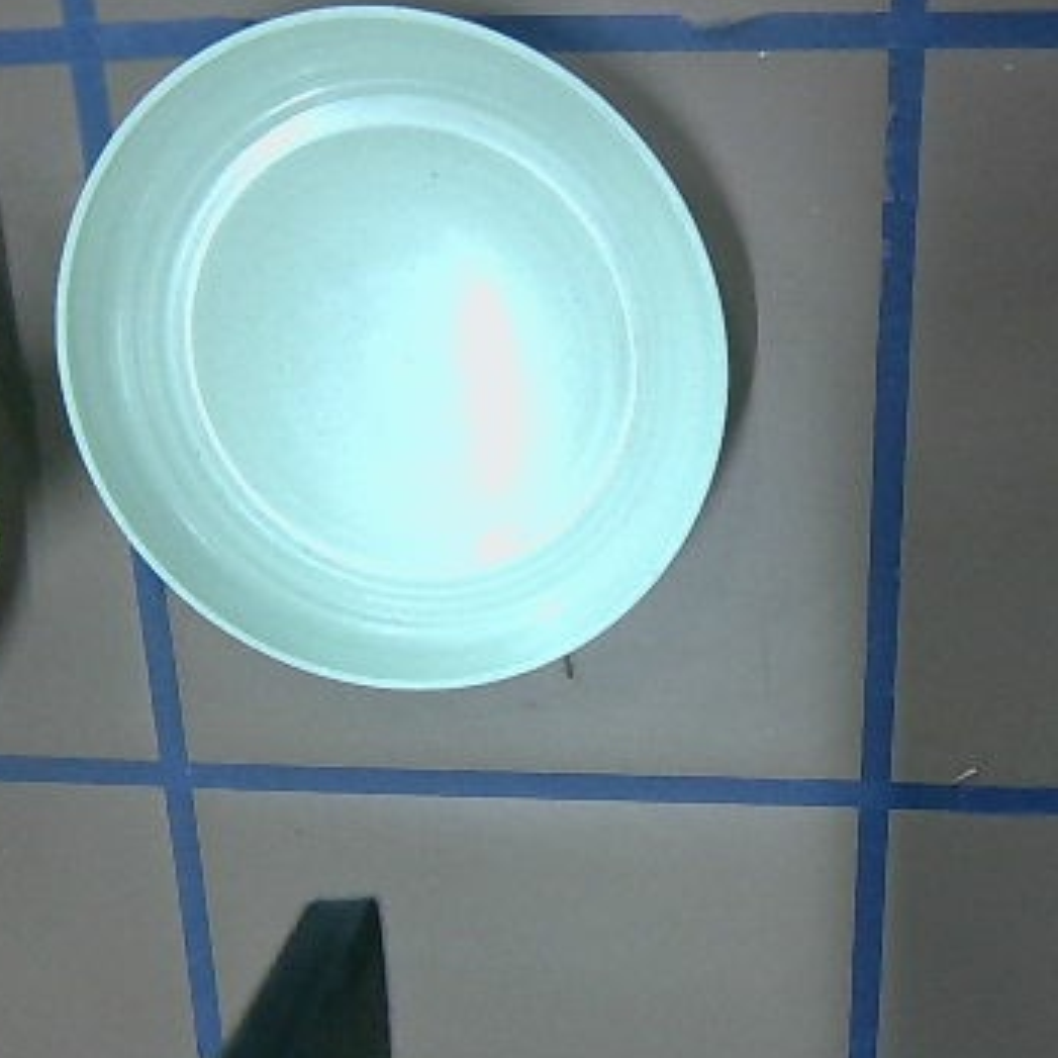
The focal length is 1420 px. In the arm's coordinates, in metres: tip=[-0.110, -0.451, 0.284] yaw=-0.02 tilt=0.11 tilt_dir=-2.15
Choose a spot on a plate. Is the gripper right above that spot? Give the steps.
Plate: at (395, 353)
Going straight down, the gripper lands at: (820, 429)
Error right in the picture ≈ -0.128 m
Error up in the picture ≈ 0.024 m
Picture right, in the arm's axes = (cos(yaw), sin(yaw)) = (cos(-0.02), sin(-0.02)) = (1.000, -0.020)
Picture up, in the arm's axes = (-sin(yaw), cos(yaw)) = (0.020, 1.000)
Move = error right · picture right + error up · picture up = -0.128 · (1.000, -0.020) + 0.024 · (0.020, 1.000) = (-0.128, 0.027) m
New position = tip + move = (-0.110, -0.451) + (-0.128, 0.027) = (-0.238, -0.424) m
Length of the move = √((-0.128)² + 0.027²) = 0.131 m
Lined up (within 0.02 m)? 0.131 ≥ 0.02, so no
